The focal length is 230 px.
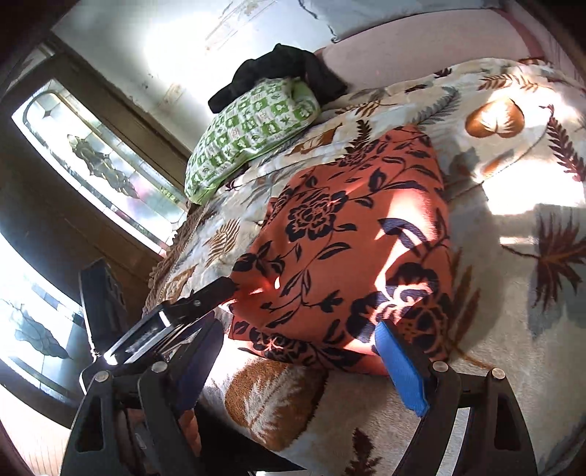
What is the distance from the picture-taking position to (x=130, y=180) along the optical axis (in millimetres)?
860

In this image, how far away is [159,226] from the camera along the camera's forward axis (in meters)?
1.00

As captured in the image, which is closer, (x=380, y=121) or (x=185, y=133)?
(x=380, y=121)

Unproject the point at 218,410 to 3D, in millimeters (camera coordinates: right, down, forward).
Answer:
(-91, 177, 208)

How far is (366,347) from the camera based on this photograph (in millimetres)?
129

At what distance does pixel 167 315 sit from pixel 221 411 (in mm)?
150

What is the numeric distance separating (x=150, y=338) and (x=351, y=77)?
0.66m

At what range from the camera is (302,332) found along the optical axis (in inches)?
6.11

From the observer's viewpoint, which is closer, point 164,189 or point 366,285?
point 366,285

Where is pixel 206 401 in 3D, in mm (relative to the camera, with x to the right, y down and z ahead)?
(-114, 180, 226)

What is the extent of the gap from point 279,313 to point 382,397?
10.2 centimetres

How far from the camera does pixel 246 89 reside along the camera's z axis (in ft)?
1.75

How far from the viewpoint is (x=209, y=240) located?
0.51 m

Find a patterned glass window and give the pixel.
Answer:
[99,164]

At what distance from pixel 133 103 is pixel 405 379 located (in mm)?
1508

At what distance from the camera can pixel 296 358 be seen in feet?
0.54

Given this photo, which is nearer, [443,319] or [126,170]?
[443,319]

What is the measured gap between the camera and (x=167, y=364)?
0.07 metres
